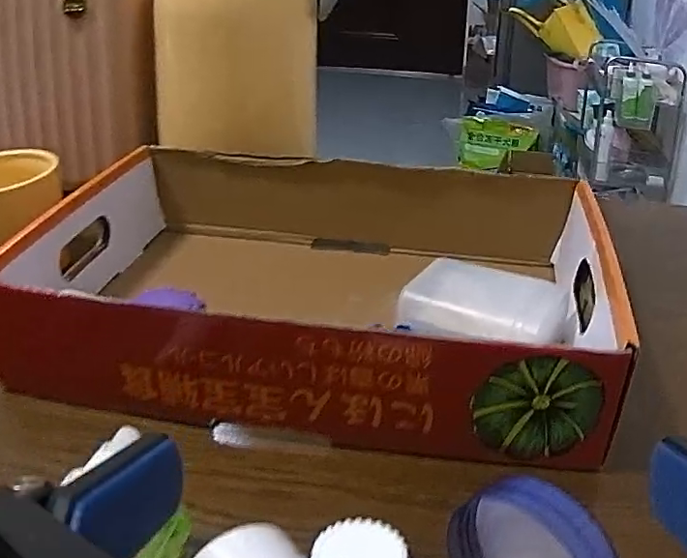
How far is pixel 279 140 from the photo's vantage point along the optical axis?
1.935ft

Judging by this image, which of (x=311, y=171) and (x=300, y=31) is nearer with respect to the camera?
(x=311, y=171)

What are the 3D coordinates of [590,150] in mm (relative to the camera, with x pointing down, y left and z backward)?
(-402, -763, -2125)

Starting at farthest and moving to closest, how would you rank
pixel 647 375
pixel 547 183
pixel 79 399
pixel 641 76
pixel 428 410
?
pixel 641 76 → pixel 547 183 → pixel 647 375 → pixel 79 399 → pixel 428 410

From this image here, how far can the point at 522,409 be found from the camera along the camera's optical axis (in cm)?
30.9

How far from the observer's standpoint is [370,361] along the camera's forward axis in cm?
31.0

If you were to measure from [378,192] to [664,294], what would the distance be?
8.70 inches

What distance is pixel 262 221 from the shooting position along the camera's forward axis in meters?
0.547

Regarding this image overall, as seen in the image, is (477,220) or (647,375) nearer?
(647,375)

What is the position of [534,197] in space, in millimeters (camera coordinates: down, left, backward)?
(-58, -134, -495)

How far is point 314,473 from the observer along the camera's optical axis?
32.7cm

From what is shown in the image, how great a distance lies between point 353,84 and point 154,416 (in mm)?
4360

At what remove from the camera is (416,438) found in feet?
1.078

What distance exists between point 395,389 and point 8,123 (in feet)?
1.536

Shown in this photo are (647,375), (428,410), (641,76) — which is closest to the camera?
(428,410)

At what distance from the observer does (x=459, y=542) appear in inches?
10.23

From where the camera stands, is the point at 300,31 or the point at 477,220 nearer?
the point at 477,220

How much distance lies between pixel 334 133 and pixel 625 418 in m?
3.321

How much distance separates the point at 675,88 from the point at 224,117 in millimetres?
1722

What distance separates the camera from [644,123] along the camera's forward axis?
1.866m

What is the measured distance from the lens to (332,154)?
10.946 feet

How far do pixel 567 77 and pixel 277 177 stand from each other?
7.568ft

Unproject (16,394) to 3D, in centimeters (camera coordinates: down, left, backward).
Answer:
(6.4, 18.5, -37.4)
